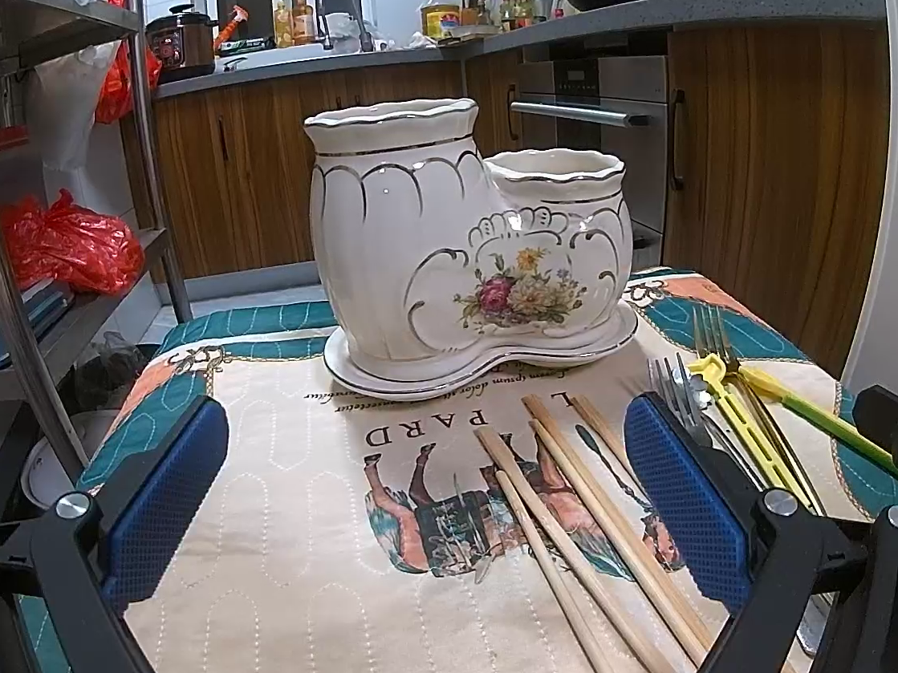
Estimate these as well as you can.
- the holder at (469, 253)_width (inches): 6.4
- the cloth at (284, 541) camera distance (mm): 173
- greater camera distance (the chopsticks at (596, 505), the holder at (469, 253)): holder
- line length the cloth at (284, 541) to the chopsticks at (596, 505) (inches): 5.1
